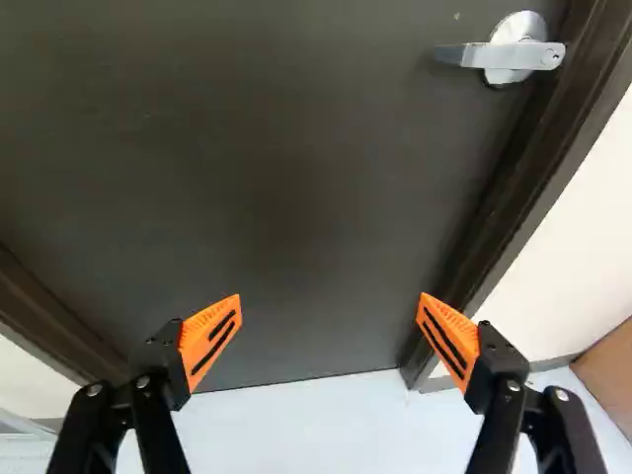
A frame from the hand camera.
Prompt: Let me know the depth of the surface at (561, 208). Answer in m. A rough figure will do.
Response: ~0.40 m.

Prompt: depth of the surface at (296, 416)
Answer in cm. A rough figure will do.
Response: ~83 cm.

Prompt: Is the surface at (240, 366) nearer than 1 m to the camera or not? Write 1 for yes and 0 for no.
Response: 1

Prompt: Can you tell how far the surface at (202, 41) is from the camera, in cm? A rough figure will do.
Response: ~28 cm.

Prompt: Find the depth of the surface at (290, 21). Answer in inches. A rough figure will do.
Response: ~11 in.

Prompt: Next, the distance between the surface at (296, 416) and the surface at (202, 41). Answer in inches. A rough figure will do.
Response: ~40 in.

